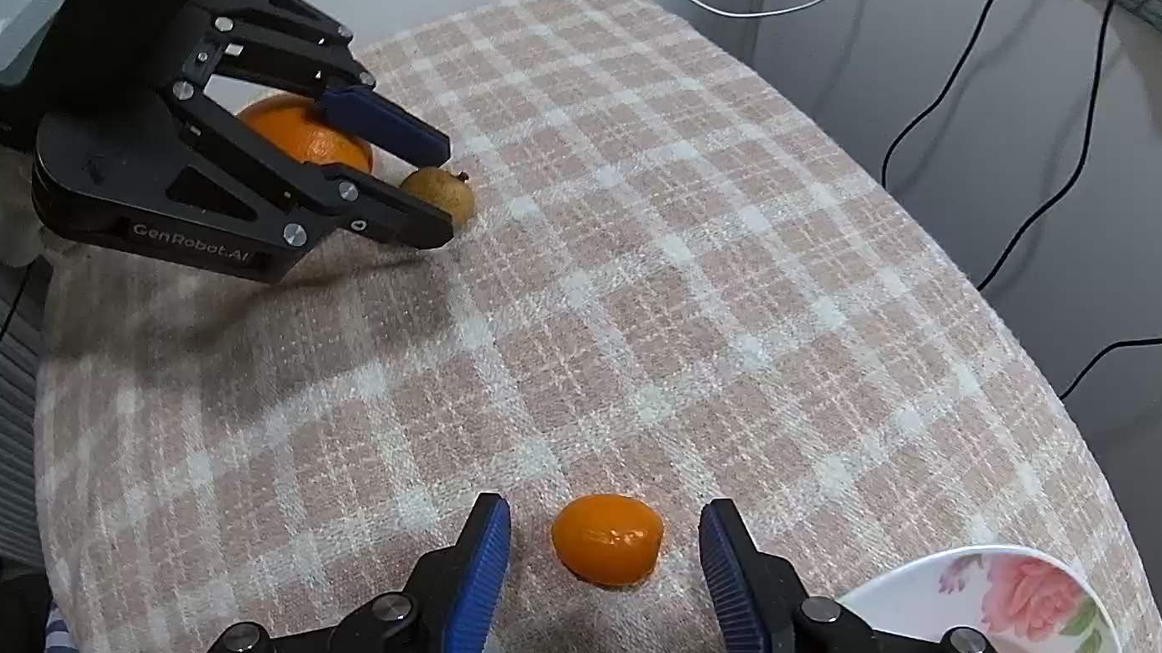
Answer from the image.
estimated 3D distance, the flowered plate @ (x=916, y=588) to the small mandarin @ (x=607, y=538): 3 in
the small mandarin_width: 1 in
the small mandarin camera range: 5 in
the flowered plate depth from viewpoint: 4 in
